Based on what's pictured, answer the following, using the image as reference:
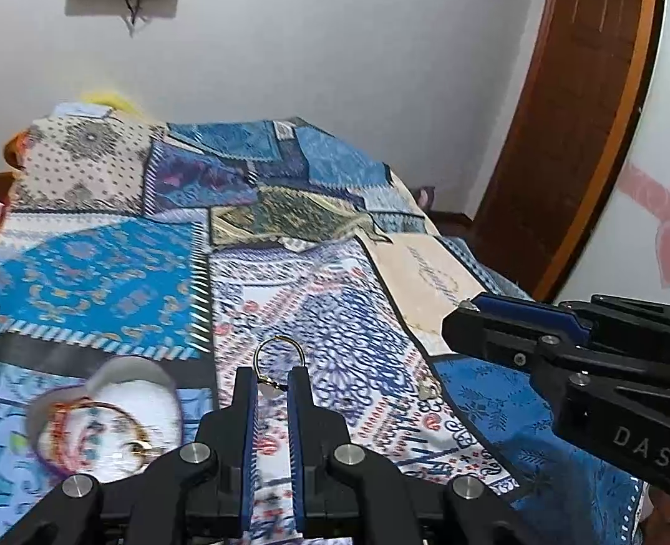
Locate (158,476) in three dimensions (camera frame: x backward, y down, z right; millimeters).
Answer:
(-64, 42, -35)

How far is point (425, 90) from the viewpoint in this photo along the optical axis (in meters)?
1.724

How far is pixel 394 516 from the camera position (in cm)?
6.0

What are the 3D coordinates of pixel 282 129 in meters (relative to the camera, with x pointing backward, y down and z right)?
(-0.869, -0.343, -0.118)

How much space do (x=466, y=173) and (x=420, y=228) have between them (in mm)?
1683

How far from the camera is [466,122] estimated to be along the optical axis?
6.411ft

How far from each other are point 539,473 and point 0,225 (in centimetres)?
69.8

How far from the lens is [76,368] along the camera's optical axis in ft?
0.718

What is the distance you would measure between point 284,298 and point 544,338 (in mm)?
257

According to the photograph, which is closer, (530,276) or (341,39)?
(341,39)

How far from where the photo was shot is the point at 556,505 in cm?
16.1

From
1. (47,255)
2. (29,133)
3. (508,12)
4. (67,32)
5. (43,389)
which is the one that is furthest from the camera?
(508,12)

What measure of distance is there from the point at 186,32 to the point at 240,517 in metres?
1.503

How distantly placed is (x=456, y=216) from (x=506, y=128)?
65.5 centimetres

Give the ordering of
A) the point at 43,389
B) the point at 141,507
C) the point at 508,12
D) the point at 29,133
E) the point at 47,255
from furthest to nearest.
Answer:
the point at 508,12
the point at 29,133
the point at 47,255
the point at 43,389
the point at 141,507

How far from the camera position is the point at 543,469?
0.185 m

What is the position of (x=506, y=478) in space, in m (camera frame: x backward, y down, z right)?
(-0.181, 0.115, 0.103)

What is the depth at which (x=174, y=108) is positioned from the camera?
4.235 feet

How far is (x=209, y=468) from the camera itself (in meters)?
0.070

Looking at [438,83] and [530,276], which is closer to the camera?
[438,83]

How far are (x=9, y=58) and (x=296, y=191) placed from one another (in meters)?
1.273

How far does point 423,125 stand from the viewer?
1853 millimetres

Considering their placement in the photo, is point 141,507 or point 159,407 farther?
point 159,407
